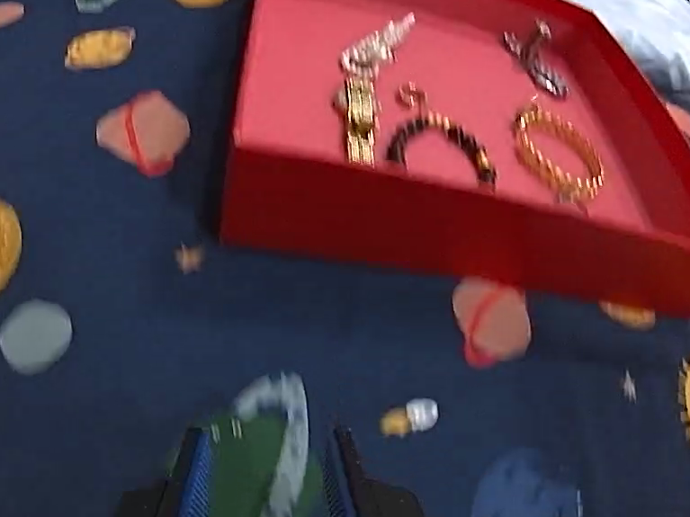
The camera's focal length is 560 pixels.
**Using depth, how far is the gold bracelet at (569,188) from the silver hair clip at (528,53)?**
They're about 13.2 cm apart.

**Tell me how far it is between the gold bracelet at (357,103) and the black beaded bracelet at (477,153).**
roughly 6.4 cm

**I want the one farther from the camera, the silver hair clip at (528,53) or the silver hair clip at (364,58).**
The silver hair clip at (528,53).

